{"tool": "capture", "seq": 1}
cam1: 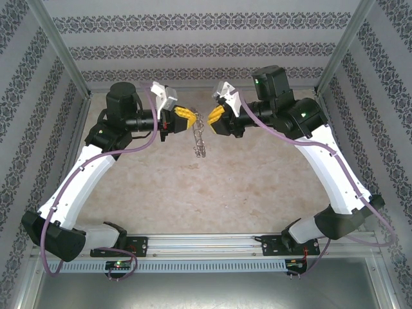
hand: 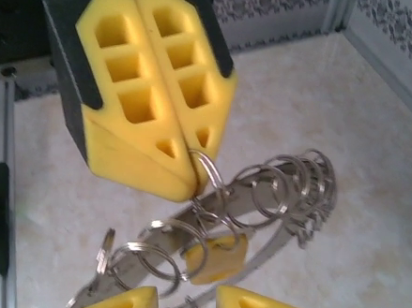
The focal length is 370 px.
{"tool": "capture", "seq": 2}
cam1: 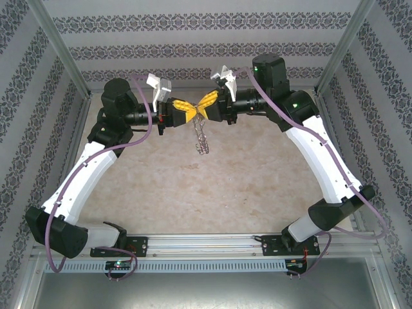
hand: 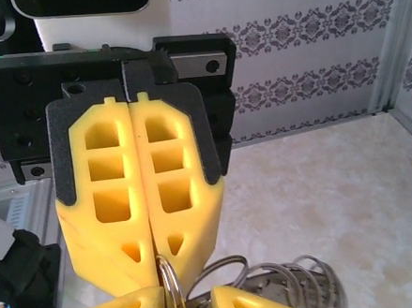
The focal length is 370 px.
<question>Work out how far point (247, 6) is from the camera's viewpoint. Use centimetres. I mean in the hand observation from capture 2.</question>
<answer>~68.2 centimeters.</answer>
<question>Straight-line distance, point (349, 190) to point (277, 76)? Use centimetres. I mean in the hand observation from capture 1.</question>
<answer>~28.1 centimeters.</answer>
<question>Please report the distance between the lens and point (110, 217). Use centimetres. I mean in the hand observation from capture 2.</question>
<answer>~11.1 centimeters.</answer>
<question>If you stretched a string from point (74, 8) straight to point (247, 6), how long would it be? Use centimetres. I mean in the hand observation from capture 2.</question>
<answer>~61.3 centimeters.</answer>
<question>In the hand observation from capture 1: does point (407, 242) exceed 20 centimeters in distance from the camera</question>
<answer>Yep.</answer>
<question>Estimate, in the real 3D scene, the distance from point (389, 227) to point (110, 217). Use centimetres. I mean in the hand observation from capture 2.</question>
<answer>~60.5 centimeters.</answer>
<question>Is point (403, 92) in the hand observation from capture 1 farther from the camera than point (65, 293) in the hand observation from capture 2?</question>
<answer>Yep.</answer>
